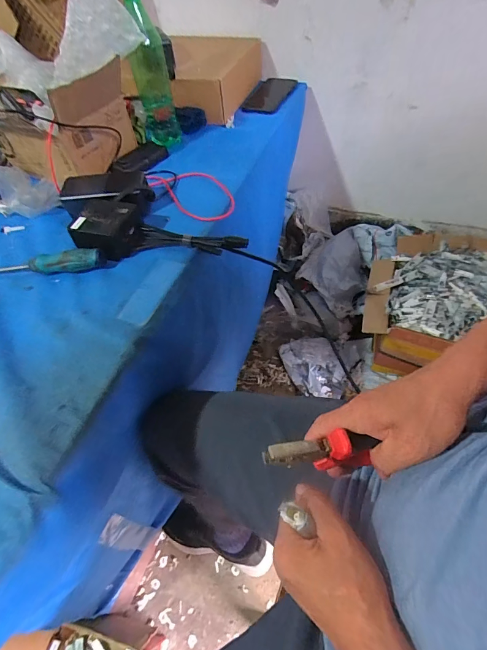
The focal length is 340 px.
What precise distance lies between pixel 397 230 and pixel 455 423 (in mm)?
875

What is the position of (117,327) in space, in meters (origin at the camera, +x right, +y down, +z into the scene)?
(-0.152, 0.003, 0.414)

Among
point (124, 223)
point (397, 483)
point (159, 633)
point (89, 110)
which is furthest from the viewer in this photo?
point (159, 633)

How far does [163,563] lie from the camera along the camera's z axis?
0.81m

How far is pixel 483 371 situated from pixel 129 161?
64.2 cm

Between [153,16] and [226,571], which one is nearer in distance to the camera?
[226,571]

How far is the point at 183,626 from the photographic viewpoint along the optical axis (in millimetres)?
731

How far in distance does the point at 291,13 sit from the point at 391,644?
1068 millimetres

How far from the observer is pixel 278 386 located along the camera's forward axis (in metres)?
1.04

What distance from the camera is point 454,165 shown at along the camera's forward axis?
34.21 inches

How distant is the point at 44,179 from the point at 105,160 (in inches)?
5.15

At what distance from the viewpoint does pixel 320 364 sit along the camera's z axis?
104.4 centimetres

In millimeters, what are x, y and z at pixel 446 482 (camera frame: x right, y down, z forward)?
(150, 116, 253)

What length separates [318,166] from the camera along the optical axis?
0.97 metres

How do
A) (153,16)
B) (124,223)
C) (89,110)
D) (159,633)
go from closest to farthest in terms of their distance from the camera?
(124,223) < (89,110) < (159,633) < (153,16)

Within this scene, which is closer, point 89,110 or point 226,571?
point 89,110

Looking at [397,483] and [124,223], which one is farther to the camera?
[124,223]

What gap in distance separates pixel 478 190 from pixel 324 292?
1.547ft

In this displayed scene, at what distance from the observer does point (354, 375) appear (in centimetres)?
104.8

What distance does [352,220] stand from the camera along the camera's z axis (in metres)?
1.07

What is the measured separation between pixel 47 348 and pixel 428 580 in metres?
0.42

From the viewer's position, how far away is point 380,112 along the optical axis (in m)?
0.83

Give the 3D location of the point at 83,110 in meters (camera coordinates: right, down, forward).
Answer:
(-0.255, -0.343, 0.548)
